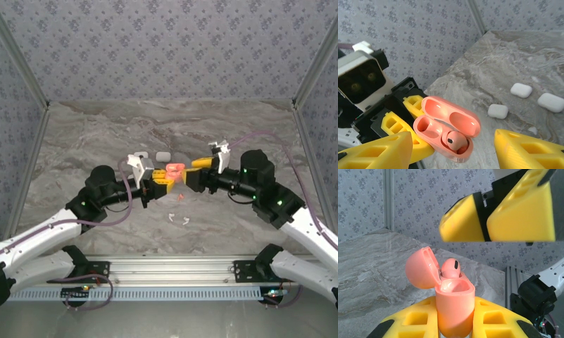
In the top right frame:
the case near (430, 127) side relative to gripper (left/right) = left
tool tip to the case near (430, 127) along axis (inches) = 1.4
